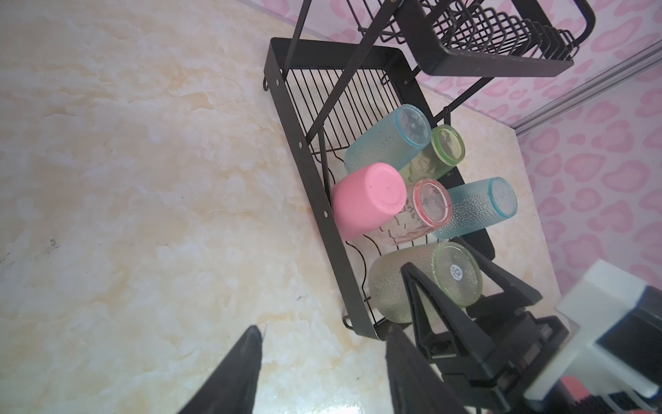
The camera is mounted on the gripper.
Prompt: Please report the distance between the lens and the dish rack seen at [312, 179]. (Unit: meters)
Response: About 0.311 m.

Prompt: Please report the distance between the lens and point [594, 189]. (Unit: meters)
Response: About 0.587 m.

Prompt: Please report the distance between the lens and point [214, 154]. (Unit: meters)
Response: About 0.322 m.

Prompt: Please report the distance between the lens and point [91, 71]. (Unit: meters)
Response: About 0.290 m.

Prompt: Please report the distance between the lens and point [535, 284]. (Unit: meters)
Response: About 0.538 m.

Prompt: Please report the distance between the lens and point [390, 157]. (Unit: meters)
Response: About 0.308 m.

